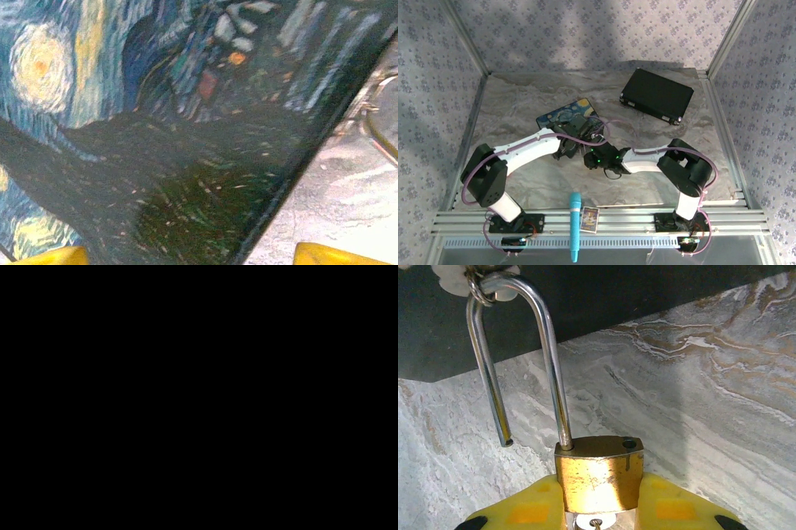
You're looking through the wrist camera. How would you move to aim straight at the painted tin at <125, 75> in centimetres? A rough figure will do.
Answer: Correction is 2 centimeters left and 5 centimeters up.
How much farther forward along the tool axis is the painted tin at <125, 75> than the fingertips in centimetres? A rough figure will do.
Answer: The painted tin at <125, 75> is 2 centimeters ahead.
